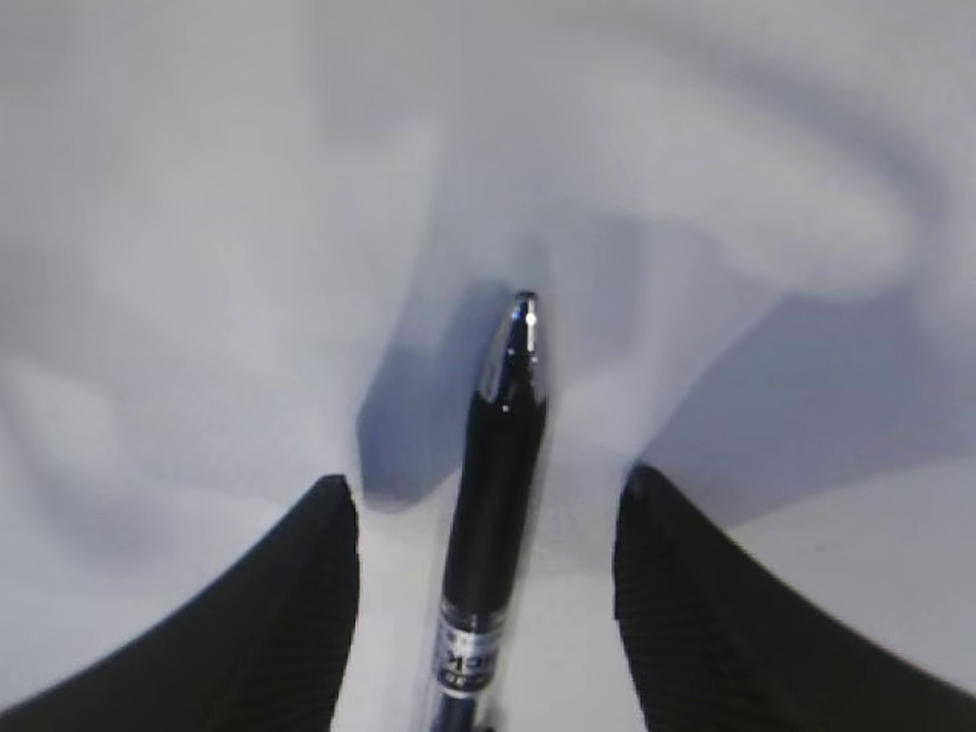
What's the move from fingertips to the pen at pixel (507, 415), per gripper axis? I need it in cm. Answer in a sentence.
Measured from the fingertips in the gripper frame, the pen lies 0.3cm to the right, 1.9cm up and 0.7cm back.
